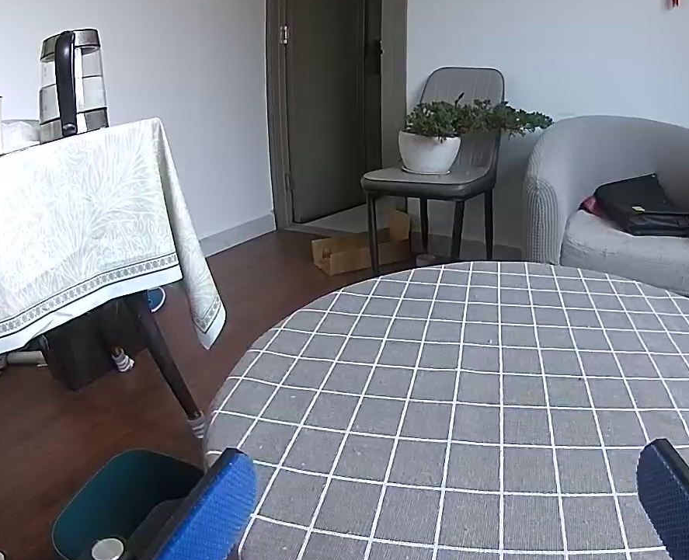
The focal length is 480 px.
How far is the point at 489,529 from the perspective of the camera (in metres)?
0.209

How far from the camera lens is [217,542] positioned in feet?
0.292

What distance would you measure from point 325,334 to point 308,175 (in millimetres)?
2463

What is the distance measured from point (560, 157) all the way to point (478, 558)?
3.902 ft

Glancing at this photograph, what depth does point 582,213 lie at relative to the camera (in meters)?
1.321

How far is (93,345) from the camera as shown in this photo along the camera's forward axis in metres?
1.332

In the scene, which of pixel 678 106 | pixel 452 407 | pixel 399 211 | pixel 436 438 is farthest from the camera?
pixel 399 211

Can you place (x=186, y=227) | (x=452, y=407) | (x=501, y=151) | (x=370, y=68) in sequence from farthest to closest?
(x=370, y=68) → (x=501, y=151) → (x=186, y=227) → (x=452, y=407)

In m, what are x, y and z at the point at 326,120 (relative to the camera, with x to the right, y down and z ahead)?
(-0.134, -0.955, 2.781)

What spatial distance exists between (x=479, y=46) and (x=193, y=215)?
4.982ft

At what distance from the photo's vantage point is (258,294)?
6.126 ft

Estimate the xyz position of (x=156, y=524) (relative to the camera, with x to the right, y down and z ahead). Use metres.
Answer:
(-0.039, 0.046, 0.080)

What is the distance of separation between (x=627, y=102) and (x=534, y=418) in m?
1.578

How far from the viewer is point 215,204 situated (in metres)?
2.380

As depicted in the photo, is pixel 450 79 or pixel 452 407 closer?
pixel 452 407

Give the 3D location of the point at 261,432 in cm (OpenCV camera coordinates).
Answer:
(-5.7, 9.8, 30.1)

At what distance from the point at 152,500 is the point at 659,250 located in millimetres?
1225

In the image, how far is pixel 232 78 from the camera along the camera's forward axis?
2264 millimetres

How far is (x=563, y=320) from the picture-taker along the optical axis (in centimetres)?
40.5

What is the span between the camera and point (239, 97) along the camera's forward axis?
7.664ft

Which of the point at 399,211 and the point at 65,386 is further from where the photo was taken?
the point at 399,211

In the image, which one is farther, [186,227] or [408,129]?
[408,129]

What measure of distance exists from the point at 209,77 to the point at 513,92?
1.435m
